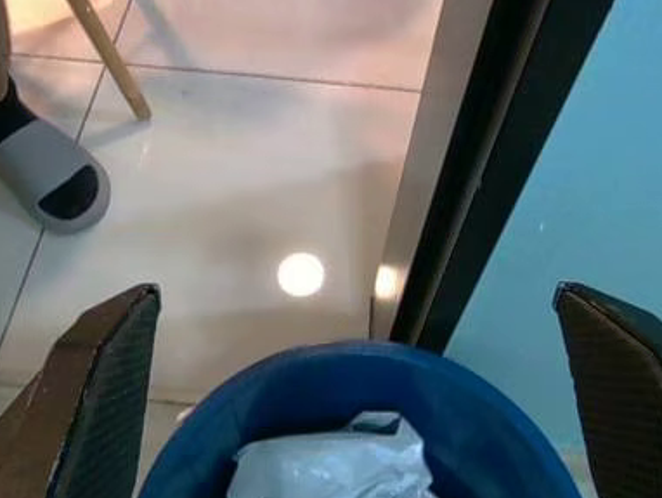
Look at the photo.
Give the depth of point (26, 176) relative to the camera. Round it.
85 cm
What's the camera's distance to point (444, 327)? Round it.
51 cm
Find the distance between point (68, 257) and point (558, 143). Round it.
68 cm
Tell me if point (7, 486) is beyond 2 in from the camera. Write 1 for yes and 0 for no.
1
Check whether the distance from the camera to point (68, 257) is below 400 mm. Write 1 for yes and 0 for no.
0
